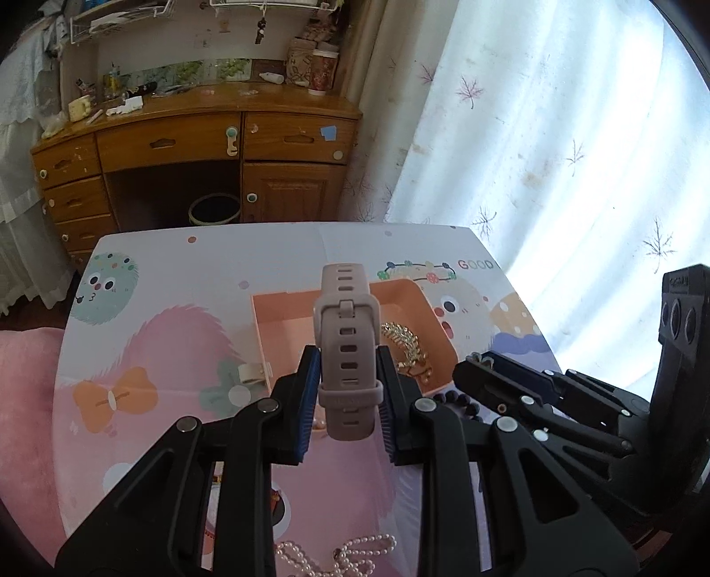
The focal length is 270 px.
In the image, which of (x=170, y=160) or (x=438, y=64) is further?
(x=170, y=160)

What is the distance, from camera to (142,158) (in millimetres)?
590

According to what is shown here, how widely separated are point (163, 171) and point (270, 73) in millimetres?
594

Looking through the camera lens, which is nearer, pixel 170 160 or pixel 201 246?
pixel 201 246

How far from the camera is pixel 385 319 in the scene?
311mm

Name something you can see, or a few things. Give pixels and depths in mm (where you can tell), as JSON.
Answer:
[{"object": "pearl necklace", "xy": [337, 551]}, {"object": "wooden desk", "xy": [200, 133], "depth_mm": 612}, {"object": "pale pink watch band", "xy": [349, 337]}, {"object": "tray", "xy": [284, 329], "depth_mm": 274}, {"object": "pale cuff ring", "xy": [253, 373]}]

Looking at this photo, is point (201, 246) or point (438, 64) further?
point (438, 64)

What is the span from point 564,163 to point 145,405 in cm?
59.9

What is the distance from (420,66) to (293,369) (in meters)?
0.610

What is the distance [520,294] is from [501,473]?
43.9 centimetres

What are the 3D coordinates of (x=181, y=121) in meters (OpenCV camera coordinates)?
(-0.464, -0.437, 0.562)

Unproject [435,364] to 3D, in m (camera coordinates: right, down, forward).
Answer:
(0.092, 0.090, 0.266)

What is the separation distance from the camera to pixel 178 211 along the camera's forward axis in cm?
105.3

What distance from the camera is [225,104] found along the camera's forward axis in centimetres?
58.2

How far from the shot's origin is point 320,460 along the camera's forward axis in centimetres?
19.6

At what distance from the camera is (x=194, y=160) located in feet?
2.194

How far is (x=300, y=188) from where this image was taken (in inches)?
33.73

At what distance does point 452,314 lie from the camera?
1.118 ft
